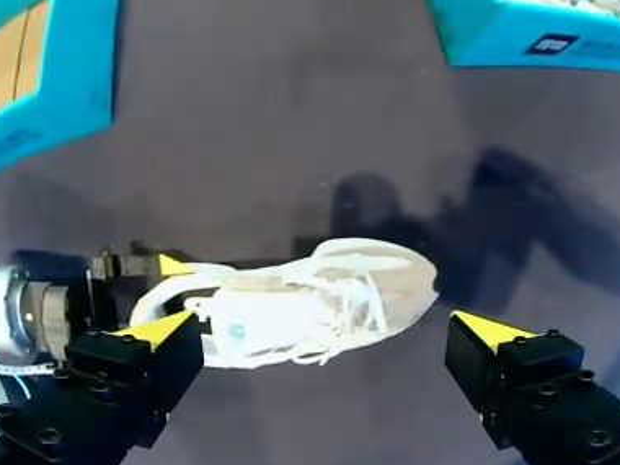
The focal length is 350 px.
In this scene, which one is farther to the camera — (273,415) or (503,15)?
(273,415)

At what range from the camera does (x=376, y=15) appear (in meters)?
0.338

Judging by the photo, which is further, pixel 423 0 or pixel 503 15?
pixel 423 0

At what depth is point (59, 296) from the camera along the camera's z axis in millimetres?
233

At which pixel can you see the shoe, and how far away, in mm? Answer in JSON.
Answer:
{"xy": [312, 302], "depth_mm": 270}

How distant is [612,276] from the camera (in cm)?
34.4

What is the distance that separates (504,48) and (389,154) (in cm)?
17.7

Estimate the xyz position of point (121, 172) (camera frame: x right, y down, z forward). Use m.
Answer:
(-0.227, -0.066, 0.364)

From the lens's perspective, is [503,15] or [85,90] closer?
[503,15]

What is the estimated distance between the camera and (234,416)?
37.7 cm

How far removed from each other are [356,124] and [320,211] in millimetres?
99

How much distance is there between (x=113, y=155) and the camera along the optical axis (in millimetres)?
363

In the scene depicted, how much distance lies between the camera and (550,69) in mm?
330

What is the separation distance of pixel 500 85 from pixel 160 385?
427 millimetres

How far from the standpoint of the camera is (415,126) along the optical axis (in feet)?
1.133

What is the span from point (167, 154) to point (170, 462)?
42.9 centimetres

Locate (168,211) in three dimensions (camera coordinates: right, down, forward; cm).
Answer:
(-15.9, -2.1, 36.4)

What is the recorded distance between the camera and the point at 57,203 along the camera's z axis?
372mm
